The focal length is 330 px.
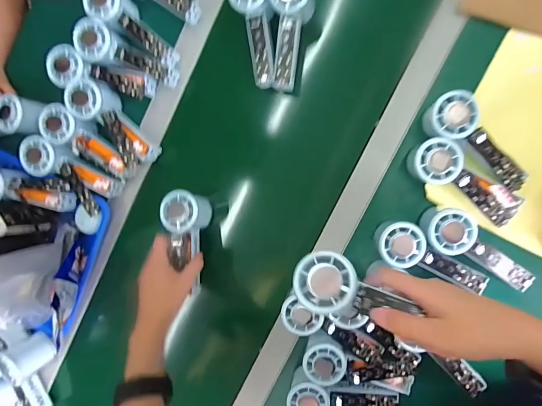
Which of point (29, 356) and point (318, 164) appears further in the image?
point (318, 164)

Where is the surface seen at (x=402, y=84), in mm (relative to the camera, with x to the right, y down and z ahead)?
(191, -171, 454)

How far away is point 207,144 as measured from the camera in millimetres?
645

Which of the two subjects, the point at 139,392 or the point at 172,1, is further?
the point at 172,1

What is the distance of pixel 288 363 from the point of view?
520 mm

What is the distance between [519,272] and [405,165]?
0.659 ft

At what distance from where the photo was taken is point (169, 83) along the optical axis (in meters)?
0.53

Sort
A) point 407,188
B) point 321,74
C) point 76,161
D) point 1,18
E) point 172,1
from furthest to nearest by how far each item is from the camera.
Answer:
point 321,74
point 1,18
point 76,161
point 172,1
point 407,188

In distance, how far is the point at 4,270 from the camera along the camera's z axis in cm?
51.0

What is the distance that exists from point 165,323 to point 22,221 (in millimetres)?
299

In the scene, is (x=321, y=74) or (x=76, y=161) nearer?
(x=76, y=161)

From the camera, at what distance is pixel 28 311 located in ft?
1.86

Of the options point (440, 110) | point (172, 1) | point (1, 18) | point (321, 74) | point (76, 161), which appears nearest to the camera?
point (440, 110)

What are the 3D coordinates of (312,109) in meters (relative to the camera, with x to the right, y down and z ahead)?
(0.145, -0.316, 1.094)

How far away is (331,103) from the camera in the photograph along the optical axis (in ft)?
3.55

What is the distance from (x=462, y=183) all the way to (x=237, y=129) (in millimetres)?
445

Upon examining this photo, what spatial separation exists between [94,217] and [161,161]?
0.454 feet

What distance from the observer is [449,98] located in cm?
38.1

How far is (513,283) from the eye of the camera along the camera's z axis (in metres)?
0.39

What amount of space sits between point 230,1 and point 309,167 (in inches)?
27.37

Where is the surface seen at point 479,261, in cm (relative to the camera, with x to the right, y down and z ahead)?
(27.2, 7.6, 40.0)

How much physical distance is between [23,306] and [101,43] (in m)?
0.42

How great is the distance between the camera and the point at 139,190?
0.58 m
